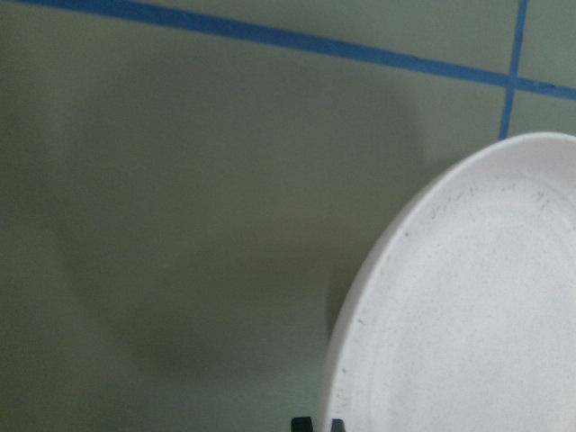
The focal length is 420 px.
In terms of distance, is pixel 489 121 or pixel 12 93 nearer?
pixel 12 93

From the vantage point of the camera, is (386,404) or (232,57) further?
(232,57)

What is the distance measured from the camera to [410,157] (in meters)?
0.297

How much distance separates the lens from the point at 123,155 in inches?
8.58

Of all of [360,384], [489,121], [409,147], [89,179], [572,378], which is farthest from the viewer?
[489,121]

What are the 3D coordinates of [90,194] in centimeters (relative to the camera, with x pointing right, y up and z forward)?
(-10.2, 1.2, 21.5)

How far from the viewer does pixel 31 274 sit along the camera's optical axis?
209 millimetres

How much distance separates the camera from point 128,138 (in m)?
0.217

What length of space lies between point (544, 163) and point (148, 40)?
207 mm

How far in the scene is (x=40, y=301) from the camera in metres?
0.213

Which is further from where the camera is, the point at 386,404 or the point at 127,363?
the point at 127,363

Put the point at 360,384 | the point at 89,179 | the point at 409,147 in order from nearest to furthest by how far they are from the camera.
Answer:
the point at 360,384, the point at 89,179, the point at 409,147

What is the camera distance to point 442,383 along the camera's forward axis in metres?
0.201

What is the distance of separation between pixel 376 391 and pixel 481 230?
93mm

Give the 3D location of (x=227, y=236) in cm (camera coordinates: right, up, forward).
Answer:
(-3.6, -1.1, 25.0)

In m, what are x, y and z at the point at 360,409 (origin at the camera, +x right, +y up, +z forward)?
(0.031, -0.081, 0.178)

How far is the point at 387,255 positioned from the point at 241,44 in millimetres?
147

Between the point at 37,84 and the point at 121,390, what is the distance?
16.8cm

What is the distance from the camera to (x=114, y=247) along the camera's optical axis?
0.735 feet

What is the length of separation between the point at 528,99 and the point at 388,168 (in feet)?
0.484

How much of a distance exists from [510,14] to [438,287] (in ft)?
0.785

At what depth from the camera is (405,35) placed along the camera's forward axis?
0.911 ft

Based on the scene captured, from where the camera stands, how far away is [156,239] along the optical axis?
23.2 centimetres
